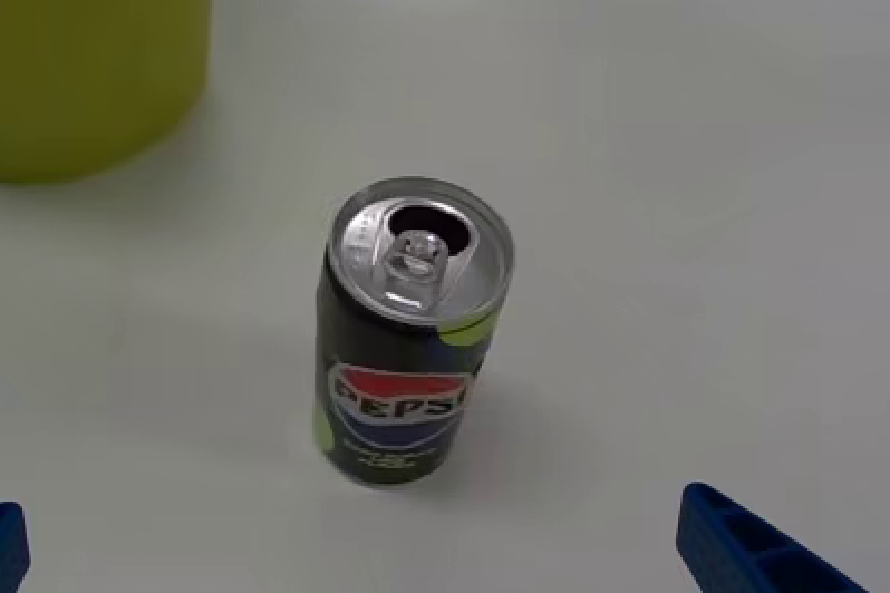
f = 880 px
I'd like the distance from the camera to the can. In cm, please.

23.0

how wide would u say the can is
In cm, please.

4.9

